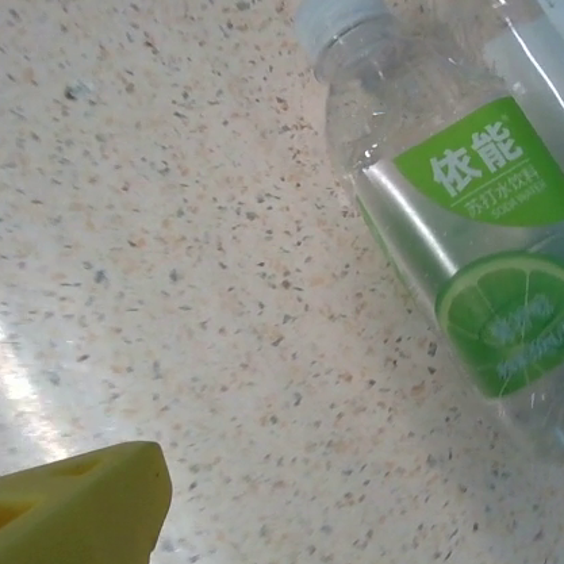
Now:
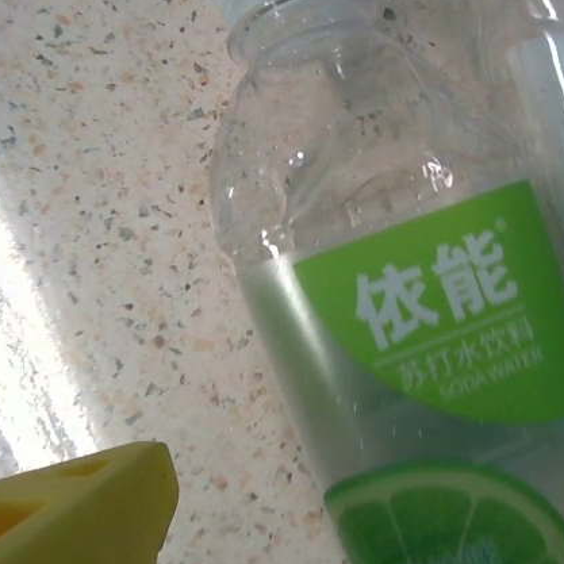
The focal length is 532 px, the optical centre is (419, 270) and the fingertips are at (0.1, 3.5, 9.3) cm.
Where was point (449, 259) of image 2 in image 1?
[480, 140]
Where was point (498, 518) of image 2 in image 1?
[544, 281]
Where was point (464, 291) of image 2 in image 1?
[492, 156]
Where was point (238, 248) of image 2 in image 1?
[356, 162]
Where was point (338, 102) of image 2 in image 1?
[392, 77]
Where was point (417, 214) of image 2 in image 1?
[455, 120]
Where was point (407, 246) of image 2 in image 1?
[454, 138]
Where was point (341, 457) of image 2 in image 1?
[439, 274]
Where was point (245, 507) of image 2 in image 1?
[368, 391]
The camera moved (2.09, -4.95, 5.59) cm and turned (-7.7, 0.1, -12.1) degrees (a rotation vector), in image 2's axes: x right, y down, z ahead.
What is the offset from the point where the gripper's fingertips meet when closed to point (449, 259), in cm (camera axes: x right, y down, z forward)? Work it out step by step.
Match in image 1: (480, 140)
Lens distortion: small
Corrected for the turn = (480, 140) rotated by (7.7, -0.1, 12.1) degrees = (516, 78)
Parallax in y = 78 - 259 = -181 px
Pixels from centre = 78 - 270 = -192 px
Depth = (focal length × move down - pixels from centre × move ahead) / parallax = (532 × (-4.95) - (-192) × 5.59) / (-181) = (-2633.4 - (-1073.28)) / (-181) = -1560.12 / (-181) = 8.6 cm
Right of the camera = (x - centre x) × depth / focal length = (449 - 419) × 8.6 / 532 = 0.5 cm
Down from the camera = (y - centre y) × depth / focal length = (259 - 270) × 8.6 / 532 = -0.2 cm
From the fingertips = (right, down, depth) - fingertips = (0.5, -0.2, 8.6) - (0.1, 3.5, 9.3) = (0.4, -3.7, -0.7) cm
Between the fingers? no
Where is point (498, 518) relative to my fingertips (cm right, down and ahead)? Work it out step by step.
Match in image 1: (544, 281)
Lens distortion: small
Corrected for the turn = (544, 281) rotated by (7.7, -0.1, 12.1) degrees = (546, 236)
Parallax in y = 236 - 518 = -282 px
Pixels from centre = 236 - 270 = -34 px
Depth = (focal length × move down - pixels from centre × move ahead) / parallax = (532 × (-4.95) - (-34) × 5.59) / (-282) = (-2633.4 - (-190.06)) / (-282) = -2443.34 / (-282) = 8.7 cm
Right of the camera = (x - centre x) × depth / focal length = (498 - 419) × 8.7 / 532 = 1.3 cm
Down from the camera = (y - centre y) × depth / focal length = (518 - 270) × 8.7 / 532 = 4.1 cm
From the fingertips = (right, down, depth) - fingertips = (1.3, 4.1, 8.7) - (0.1, 3.5, 9.3) = (1.2, 0.6, -0.6) cm
Between the fingers? yes
